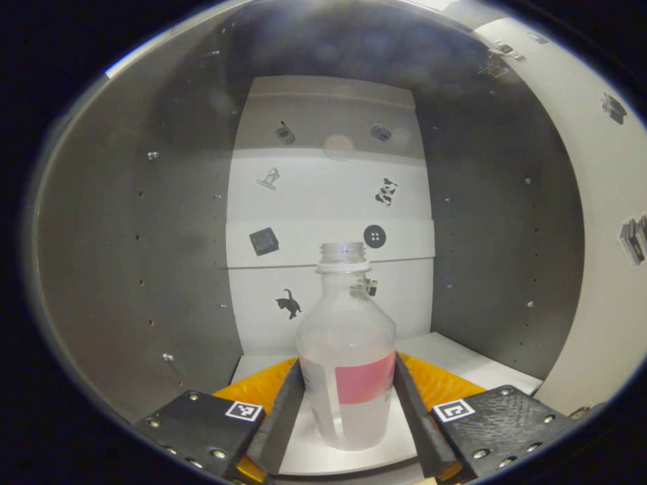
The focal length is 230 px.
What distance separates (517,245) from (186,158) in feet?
1.265

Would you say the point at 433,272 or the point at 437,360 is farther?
the point at 433,272

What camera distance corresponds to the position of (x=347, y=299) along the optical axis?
11.0cm

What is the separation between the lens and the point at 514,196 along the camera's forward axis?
7.57 inches

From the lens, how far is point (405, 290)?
1.243 ft

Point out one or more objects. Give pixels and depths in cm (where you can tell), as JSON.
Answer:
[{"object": "cabinet door", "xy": [613, 270]}, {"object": "bottle", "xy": [346, 353], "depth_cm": 9.6}]

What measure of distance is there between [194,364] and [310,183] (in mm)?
338

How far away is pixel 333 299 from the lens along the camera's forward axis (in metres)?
0.111

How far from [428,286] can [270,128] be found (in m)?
0.460

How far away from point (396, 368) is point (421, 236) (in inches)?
12.71

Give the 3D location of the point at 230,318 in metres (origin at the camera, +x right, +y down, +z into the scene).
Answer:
(-0.152, 0.136, 0.315)

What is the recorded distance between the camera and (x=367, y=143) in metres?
0.382

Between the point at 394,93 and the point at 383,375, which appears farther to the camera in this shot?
the point at 394,93

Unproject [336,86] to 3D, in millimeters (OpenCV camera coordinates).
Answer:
(16, -399, 382)

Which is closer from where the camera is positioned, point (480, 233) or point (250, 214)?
point (480, 233)

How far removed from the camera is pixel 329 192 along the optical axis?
36.8 cm

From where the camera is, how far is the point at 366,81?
0.391 metres

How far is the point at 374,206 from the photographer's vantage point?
1.237ft
